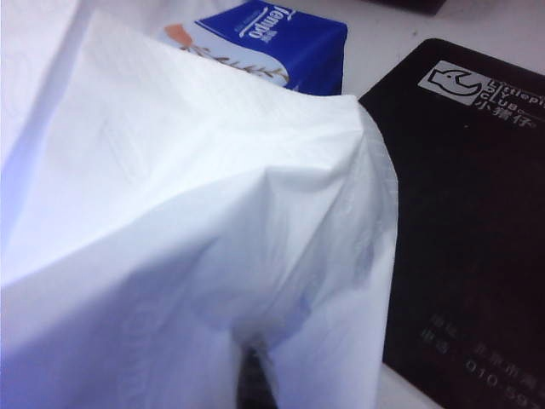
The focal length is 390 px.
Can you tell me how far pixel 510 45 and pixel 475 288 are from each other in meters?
0.19

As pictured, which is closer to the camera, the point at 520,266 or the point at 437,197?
the point at 520,266

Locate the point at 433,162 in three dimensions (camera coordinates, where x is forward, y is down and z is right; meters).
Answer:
(0.197, -0.021, 0.079)

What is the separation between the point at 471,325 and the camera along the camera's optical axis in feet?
0.48

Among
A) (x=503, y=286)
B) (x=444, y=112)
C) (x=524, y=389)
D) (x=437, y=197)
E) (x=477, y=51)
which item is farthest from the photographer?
(x=477, y=51)

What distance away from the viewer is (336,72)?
0.603 feet

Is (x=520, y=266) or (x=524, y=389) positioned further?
(x=520, y=266)

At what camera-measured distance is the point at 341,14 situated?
0.960 feet

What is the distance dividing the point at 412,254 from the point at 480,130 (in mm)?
90

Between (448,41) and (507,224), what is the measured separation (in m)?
0.15

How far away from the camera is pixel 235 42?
0.529 feet

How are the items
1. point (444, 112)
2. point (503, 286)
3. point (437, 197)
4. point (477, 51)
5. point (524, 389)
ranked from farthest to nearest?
point (477, 51)
point (444, 112)
point (437, 197)
point (503, 286)
point (524, 389)

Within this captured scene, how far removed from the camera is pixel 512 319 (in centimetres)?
14.6

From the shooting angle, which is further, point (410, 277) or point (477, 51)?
point (477, 51)

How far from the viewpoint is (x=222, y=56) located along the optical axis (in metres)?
0.15

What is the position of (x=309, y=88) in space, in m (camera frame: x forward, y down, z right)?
(0.168, -0.050, 0.014)

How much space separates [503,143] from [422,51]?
0.09m

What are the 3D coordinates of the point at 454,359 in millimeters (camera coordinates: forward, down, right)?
(139, 56, 63)

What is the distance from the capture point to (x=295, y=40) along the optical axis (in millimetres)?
165

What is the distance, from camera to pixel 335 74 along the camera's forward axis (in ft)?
0.60

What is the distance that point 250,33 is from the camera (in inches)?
6.56

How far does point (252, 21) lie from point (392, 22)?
0.15m

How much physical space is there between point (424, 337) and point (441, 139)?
0.358ft
